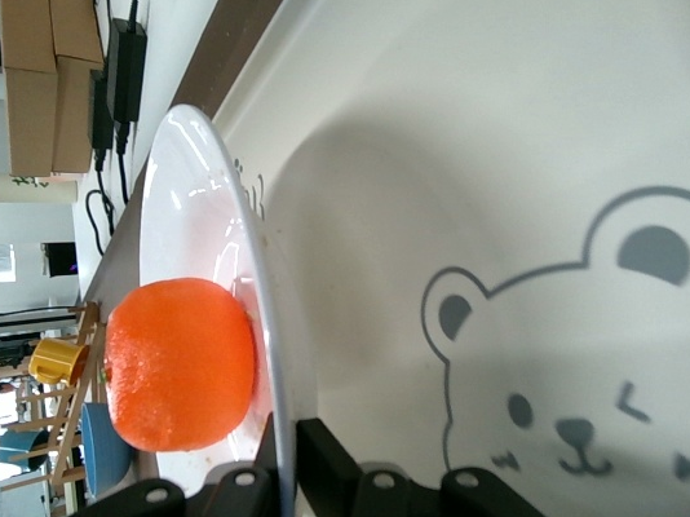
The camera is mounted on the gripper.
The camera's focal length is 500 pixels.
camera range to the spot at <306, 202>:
0.26 meters
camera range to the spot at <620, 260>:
0.13 meters
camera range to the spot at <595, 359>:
0.14 meters
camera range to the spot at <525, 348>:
0.15 meters
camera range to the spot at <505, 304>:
0.16 meters
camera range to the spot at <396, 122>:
0.20 meters
